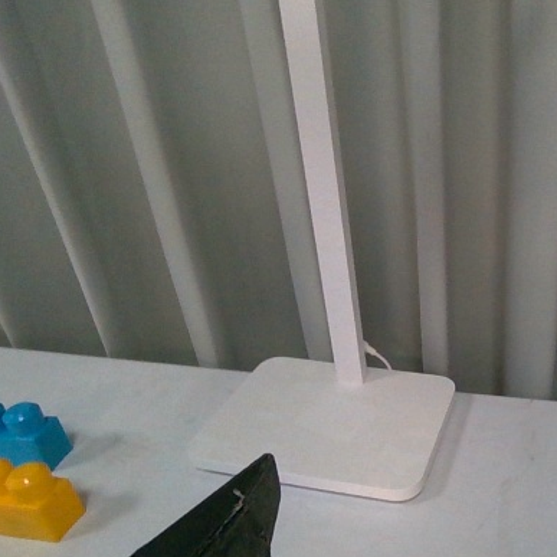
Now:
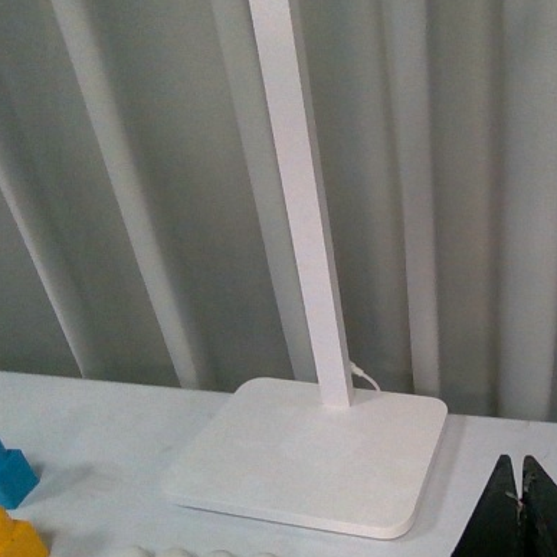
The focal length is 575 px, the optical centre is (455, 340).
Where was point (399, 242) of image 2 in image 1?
[410, 229]
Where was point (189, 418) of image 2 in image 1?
[210, 394]
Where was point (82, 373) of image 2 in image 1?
[108, 353]
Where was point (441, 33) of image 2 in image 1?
[452, 32]
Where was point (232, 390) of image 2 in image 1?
[250, 369]
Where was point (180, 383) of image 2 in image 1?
[200, 363]
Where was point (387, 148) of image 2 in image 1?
[401, 140]
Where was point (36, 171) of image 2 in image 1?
[71, 161]
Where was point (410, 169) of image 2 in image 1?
[422, 159]
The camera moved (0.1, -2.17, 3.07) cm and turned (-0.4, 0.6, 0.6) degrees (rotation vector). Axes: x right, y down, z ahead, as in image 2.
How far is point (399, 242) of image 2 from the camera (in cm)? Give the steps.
Same point in image 1: (410, 229)
Lens distortion: small
With the camera's turn undone = (410, 229) rotated by (0.4, -0.6, -0.6) degrees = (403, 225)
Shift in y = 225 − 242 = -17 px
Pixels from centre = 225 − 340 = -115 px
Depth = (focal length × move down − pixels from centre × move ahead) ÷ shift = (575 × (-2.17) − (-115) × 3.07) ÷ (-17) = (-1247.75 − (-353.05)) ÷ (-17) = -894.7 ÷ (-17) = 52.6 cm
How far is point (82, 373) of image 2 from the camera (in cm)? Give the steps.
Same point in image 1: (108, 353)
Lens distortion: small
With the camera's turn undone = (108, 353) rotated by (0.4, -0.6, -0.6) degrees = (100, 353)
Shift in y = 353 − 373 = -20 px
Pixels from centre = 353 − 340 = 13 px
Depth = (focal length × move down − pixels from centre × move ahead) ÷ shift = (575 × (-2.17) − 13 × 3.07) ÷ (-20) = (-1247.75 − 39.91) ÷ (-20) = -1287.66 ÷ (-20) = 64.4 cm
